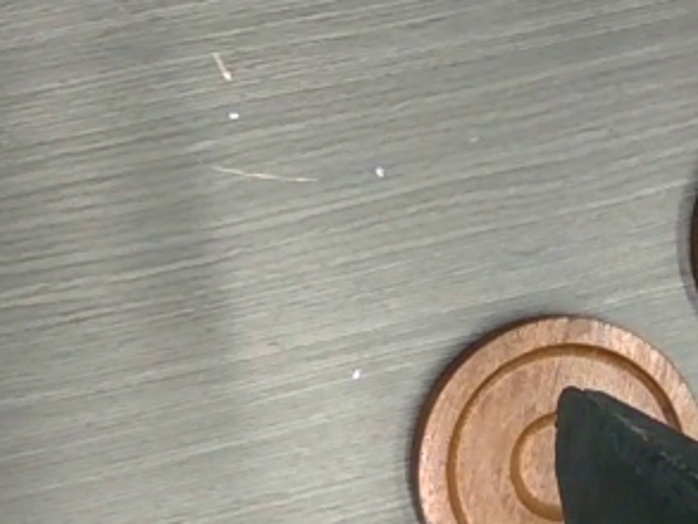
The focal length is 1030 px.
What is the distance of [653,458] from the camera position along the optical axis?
11.4 centimetres

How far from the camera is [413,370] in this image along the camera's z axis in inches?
14.84

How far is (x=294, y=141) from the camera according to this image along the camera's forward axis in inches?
14.50

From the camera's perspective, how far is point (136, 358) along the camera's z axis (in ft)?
1.177

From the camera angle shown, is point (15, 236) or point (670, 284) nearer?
point (15, 236)

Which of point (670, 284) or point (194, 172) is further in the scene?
point (670, 284)

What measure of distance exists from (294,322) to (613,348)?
116mm

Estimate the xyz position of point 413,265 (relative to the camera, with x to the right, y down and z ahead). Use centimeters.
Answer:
(2.2, 0.2, 37.7)

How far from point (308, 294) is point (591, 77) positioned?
132 millimetres

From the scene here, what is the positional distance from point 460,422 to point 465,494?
2.6 cm

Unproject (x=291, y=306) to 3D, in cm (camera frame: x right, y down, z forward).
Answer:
(-2.1, 1.6, 36.9)

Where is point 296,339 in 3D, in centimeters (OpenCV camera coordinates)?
(-1.9, 2.8, 36.9)

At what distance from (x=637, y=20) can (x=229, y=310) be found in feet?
0.607

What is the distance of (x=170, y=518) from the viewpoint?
0.361 m

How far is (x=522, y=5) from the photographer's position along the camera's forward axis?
0.383m

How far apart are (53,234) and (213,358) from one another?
7.1cm

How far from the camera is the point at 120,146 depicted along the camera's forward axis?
1.171 feet

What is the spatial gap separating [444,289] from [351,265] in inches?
1.39

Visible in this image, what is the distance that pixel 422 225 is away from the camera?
37.7 cm

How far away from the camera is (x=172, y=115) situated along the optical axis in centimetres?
36.0
